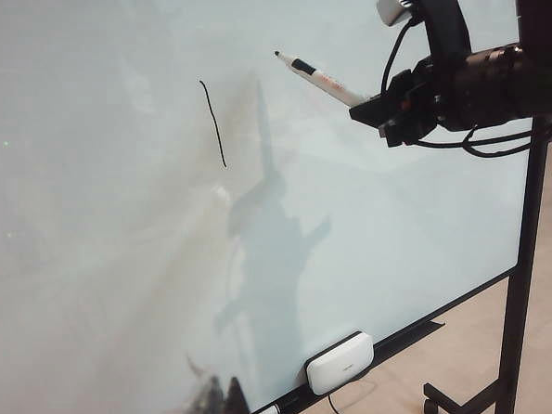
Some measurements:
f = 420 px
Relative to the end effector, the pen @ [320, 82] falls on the right.
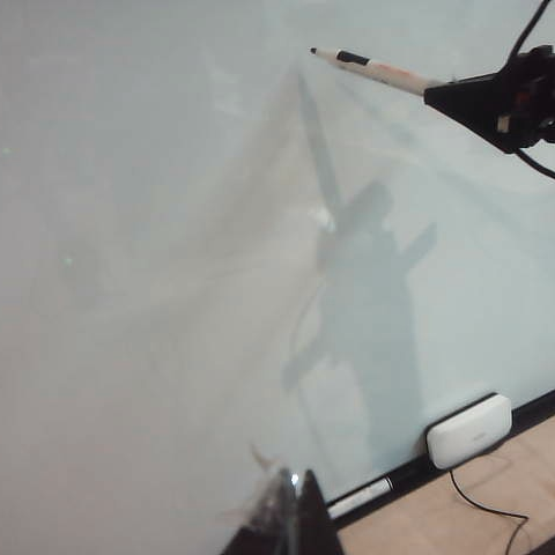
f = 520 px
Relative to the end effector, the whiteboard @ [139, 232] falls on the left.
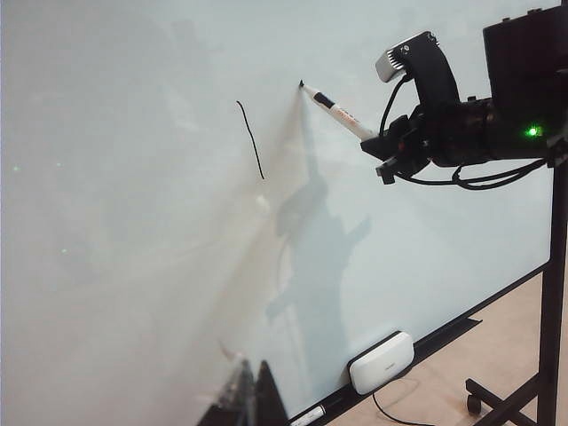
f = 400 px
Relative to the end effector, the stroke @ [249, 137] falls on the left.
